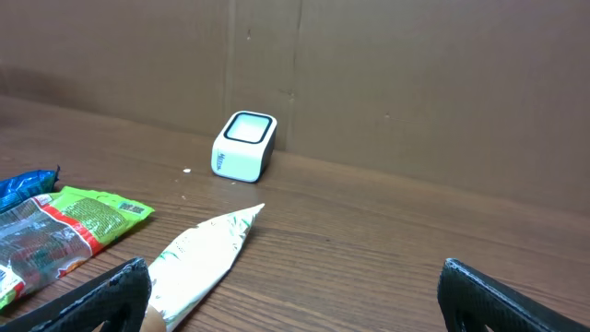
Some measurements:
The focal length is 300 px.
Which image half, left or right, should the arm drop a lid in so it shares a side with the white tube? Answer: left
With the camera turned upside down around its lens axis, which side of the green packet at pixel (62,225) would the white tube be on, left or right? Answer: left
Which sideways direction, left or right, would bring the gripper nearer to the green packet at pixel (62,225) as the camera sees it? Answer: left
